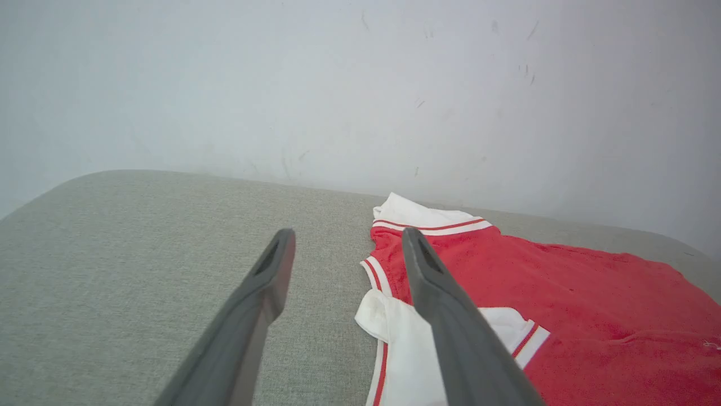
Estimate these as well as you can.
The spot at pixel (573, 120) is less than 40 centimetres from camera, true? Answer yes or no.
no
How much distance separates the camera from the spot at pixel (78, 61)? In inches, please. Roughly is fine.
I'd say 18 inches.
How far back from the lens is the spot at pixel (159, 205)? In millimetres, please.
340 millimetres from the camera.
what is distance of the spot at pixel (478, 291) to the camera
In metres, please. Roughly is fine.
Roughly 0.27 metres.
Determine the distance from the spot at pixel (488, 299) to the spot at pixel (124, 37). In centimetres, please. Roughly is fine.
64 centimetres
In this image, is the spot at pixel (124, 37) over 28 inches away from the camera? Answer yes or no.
no
